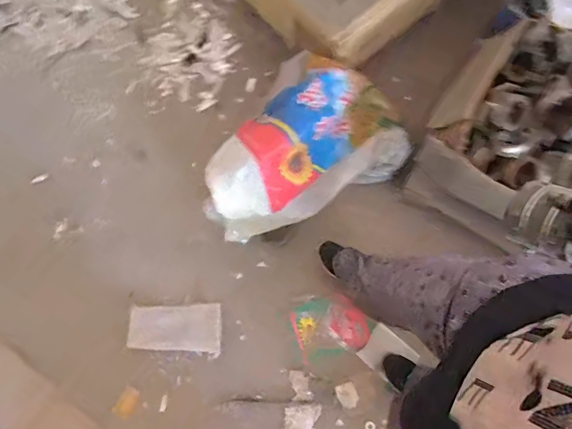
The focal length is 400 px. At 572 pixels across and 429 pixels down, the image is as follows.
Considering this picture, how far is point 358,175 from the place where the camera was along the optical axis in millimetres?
1324

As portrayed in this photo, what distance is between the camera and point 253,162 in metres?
1.042

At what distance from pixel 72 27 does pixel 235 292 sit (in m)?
1.289

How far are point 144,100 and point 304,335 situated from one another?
1.066 m

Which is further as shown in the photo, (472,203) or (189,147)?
(189,147)

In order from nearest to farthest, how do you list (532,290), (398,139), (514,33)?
(532,290)
(514,33)
(398,139)

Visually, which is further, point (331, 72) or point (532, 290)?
point (331, 72)

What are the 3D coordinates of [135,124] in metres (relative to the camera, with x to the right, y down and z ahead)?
(-0.569, -0.340, 1.531)

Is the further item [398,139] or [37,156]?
[37,156]

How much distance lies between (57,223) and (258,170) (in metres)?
0.891

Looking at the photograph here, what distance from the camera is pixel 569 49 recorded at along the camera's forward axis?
110.6cm

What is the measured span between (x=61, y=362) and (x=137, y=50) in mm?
1162

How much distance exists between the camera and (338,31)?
1.511m

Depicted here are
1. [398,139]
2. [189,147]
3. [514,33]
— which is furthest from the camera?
[189,147]

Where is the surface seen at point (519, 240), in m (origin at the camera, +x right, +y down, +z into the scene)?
(0.398, 0.044, 0.687)

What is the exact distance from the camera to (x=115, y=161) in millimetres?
1509

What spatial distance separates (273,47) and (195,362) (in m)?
1.267

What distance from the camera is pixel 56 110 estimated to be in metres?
1.549

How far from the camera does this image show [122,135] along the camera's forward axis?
1.528m

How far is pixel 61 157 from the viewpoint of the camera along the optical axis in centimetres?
150.3

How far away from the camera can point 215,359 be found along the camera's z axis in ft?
4.245

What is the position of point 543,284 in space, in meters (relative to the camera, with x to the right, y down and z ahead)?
(0.304, 0.083, 0.476)

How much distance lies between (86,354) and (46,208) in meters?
0.550
